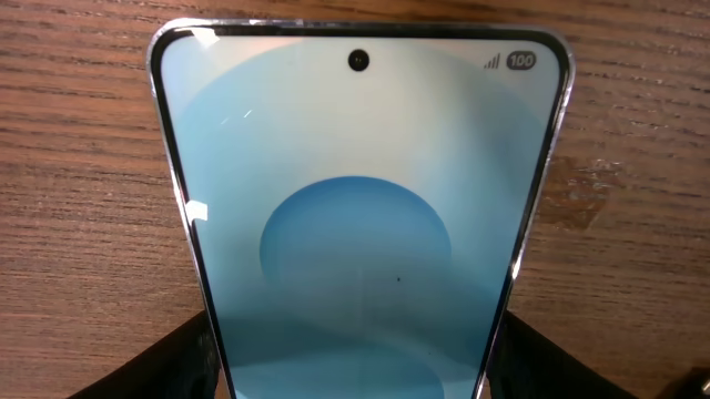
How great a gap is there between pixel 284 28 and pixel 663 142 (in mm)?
80

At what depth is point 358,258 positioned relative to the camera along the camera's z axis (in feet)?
0.25

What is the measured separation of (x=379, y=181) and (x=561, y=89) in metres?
0.04

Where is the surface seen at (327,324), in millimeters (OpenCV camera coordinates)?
(-7, 29, 85)

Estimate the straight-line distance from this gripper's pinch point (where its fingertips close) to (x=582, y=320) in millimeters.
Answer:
64

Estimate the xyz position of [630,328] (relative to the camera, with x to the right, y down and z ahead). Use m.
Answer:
(0.078, 0.036, 0.101)

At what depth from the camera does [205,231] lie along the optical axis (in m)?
0.07

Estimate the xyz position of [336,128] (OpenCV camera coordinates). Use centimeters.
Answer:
(-0.3, -1.3, 6.5)

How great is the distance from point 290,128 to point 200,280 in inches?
1.65

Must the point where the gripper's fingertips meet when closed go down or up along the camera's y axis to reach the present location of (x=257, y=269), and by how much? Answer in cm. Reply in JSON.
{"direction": "up", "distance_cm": 1.9}

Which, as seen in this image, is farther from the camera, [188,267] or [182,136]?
[188,267]

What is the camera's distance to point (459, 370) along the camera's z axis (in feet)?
0.30

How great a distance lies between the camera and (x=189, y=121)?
6.5 cm

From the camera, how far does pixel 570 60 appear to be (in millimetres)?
67

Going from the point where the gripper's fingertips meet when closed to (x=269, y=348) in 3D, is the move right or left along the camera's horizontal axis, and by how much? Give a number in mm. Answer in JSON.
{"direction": "left", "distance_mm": 20}

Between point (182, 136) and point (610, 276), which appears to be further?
point (610, 276)

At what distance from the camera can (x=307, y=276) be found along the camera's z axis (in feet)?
0.26

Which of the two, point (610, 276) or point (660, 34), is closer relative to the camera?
point (660, 34)

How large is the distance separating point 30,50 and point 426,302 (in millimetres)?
93

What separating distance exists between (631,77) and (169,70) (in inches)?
3.39

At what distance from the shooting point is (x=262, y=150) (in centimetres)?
6.6

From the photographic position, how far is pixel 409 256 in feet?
0.25

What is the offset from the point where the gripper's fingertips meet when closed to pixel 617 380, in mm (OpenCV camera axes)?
(83, 23, 16)

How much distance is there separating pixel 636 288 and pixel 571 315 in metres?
0.02

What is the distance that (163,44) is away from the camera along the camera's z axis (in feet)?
0.20
